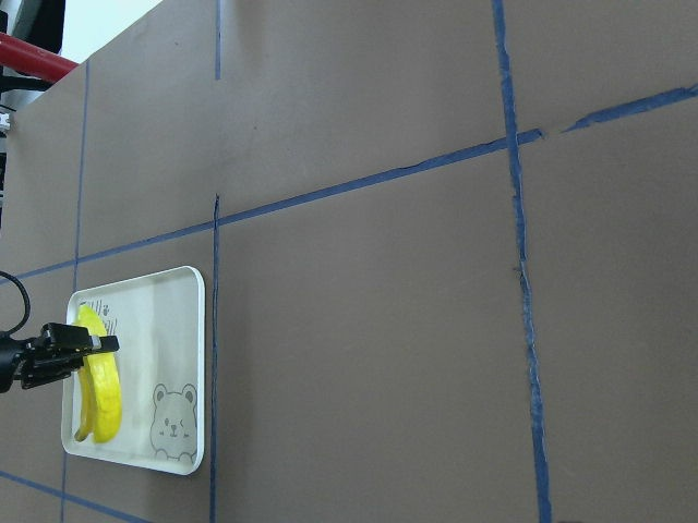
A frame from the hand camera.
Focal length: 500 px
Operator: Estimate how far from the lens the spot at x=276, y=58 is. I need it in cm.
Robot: Maybe 62.8 centimeters.
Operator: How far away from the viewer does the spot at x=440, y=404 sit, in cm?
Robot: Close to 44.0 centimeters.
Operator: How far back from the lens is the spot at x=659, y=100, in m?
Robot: Estimated at 0.362 meters.
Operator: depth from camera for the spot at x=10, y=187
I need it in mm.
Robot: Somewhere near 1161 millimeters.
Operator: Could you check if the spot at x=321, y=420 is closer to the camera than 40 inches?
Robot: yes
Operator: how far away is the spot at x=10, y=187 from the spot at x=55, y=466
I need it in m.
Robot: Close to 0.662 meters.
